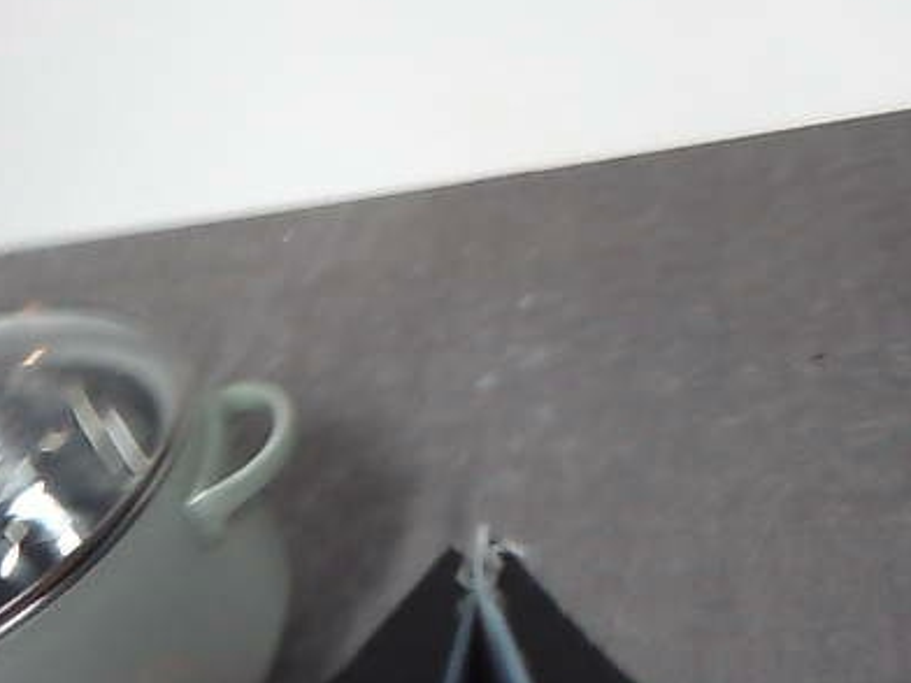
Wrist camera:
end effector lateral offset to the pot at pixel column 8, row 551:
Left 0.23 m
forward gap from the fingertips along the gripper's pointing direction to the pot:
0.32 m
